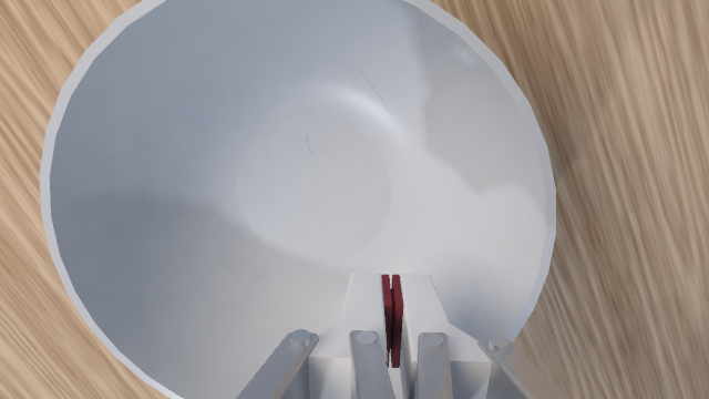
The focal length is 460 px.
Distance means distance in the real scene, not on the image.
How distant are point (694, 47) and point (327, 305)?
0.172 meters

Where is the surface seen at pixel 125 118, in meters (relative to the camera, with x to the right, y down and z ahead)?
(-0.076, -0.027, 0.152)

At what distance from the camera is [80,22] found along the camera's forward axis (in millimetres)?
170

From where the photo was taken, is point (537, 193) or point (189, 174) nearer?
point (537, 193)

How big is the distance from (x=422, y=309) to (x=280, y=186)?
0.288ft

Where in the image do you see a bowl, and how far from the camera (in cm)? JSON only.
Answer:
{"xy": [287, 180], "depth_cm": 18.5}

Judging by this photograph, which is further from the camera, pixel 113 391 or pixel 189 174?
pixel 113 391

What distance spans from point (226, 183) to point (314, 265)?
0.166ft

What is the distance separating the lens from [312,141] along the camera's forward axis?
7.05 inches

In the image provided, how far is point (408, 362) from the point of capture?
0.361 ft

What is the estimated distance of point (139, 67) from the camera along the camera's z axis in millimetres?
141

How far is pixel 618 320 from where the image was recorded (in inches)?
8.19

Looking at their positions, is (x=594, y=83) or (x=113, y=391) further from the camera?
(x=113, y=391)

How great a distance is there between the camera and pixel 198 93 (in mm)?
163

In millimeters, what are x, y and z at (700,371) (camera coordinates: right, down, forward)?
(163, 81, 216)

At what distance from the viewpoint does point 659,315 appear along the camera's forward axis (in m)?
0.206

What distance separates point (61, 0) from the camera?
168 millimetres

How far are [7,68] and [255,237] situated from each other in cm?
11.5
